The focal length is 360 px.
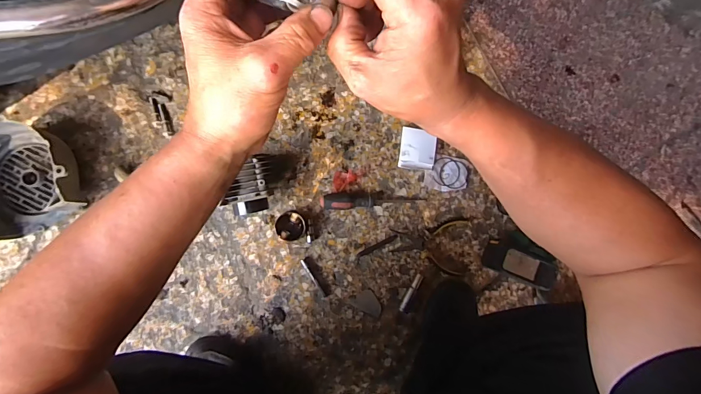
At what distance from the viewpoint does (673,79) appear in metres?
0.724

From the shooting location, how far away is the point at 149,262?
0.241 meters

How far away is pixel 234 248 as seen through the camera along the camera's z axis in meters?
0.649

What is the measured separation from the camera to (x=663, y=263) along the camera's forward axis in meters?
0.261

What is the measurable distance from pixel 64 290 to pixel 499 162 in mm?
299

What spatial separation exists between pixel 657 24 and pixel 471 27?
38.2 cm

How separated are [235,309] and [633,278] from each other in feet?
1.884

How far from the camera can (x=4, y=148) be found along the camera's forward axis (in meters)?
0.595

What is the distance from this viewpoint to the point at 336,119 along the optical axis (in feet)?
2.201

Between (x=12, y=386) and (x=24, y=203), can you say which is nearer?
(x=12, y=386)

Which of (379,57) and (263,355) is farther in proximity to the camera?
(263,355)

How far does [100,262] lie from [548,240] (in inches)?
12.97

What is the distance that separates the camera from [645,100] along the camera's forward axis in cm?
71.9

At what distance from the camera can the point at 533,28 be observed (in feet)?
2.315

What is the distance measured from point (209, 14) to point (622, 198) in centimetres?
30.7

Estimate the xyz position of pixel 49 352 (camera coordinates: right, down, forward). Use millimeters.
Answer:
(-177, 92, 214)

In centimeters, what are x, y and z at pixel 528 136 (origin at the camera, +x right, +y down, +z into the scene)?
(12.7, -4.3, 25.8)

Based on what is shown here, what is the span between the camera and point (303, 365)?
0.649 m

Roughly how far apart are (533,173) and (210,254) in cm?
55.0

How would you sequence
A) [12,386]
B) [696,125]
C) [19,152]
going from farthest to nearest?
[696,125] → [19,152] → [12,386]

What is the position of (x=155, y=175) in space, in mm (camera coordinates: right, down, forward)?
(-123, -13, 229)

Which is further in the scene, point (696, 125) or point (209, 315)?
point (696, 125)

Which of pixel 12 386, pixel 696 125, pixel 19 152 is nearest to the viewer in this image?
pixel 12 386
